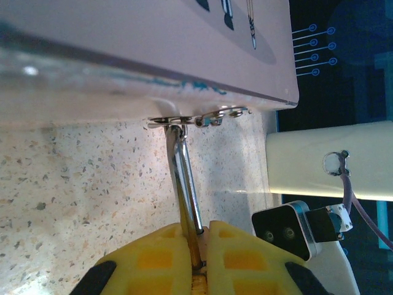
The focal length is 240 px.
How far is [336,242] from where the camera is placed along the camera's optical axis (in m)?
0.17

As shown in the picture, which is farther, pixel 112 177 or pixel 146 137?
pixel 146 137

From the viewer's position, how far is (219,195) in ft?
0.85

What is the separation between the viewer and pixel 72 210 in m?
0.11

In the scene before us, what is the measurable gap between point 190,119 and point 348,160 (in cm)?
40.7

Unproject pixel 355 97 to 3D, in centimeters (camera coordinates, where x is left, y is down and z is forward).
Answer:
(-37.1, -11.6, 55.1)

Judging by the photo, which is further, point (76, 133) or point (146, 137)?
point (146, 137)

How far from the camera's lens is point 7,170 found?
0.298 feet

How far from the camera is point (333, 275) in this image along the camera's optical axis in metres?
0.17

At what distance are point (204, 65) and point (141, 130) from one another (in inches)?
4.31

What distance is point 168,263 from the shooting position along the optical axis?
0.07m

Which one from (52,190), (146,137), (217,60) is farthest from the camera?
(146,137)

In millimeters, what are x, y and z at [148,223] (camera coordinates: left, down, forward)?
(32, 51, 160)

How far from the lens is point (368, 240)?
548 millimetres

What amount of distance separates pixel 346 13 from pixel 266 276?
0.69 m

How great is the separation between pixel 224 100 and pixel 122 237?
111 millimetres

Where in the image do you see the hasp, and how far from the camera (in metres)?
(196,119), 0.075 metres

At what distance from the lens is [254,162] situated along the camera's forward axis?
0.39 m

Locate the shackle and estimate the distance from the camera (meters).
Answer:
[185,185], 0.072 meters
